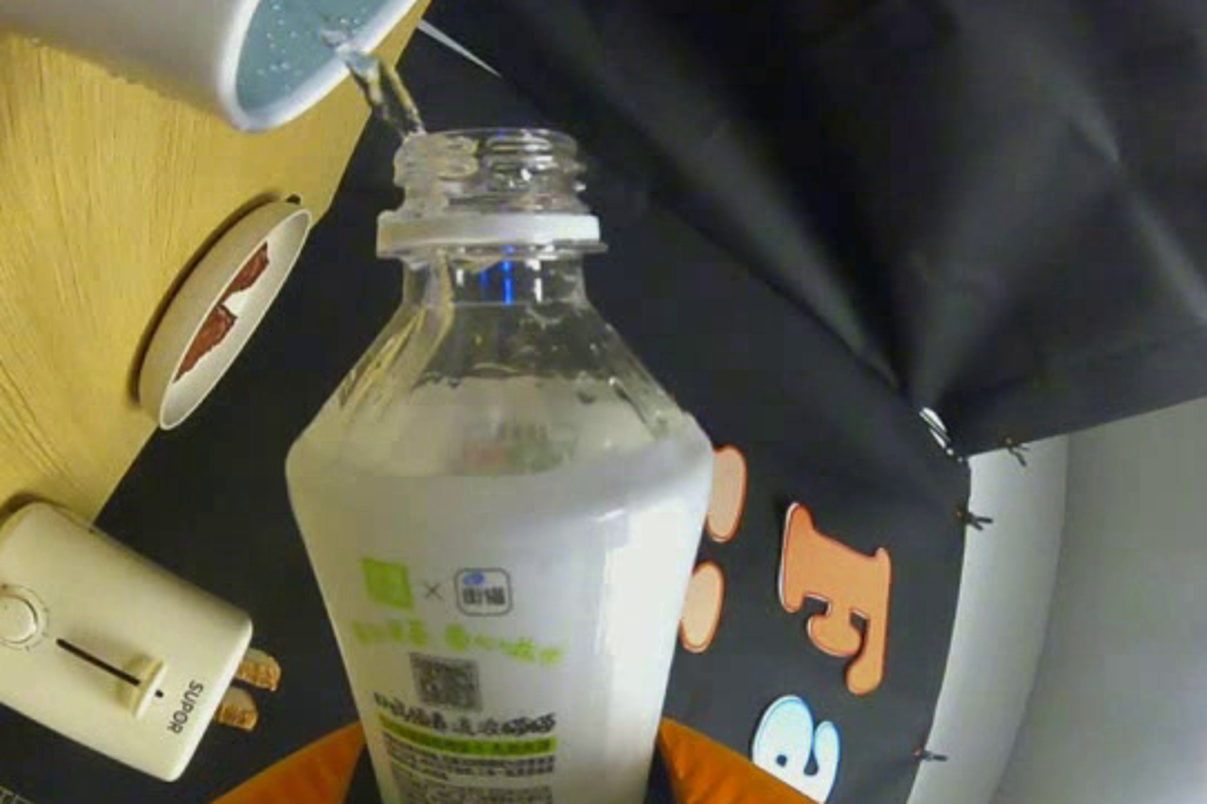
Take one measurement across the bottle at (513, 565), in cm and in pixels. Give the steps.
Real span ≈ 4.9 cm
Opposite edges: (301, 530), (682, 593)
Span in the image = √((682 - 301)² + (593 - 530)²) = 386 px
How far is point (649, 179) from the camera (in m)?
1.04
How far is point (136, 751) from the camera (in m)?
0.28
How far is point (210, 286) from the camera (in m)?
0.39
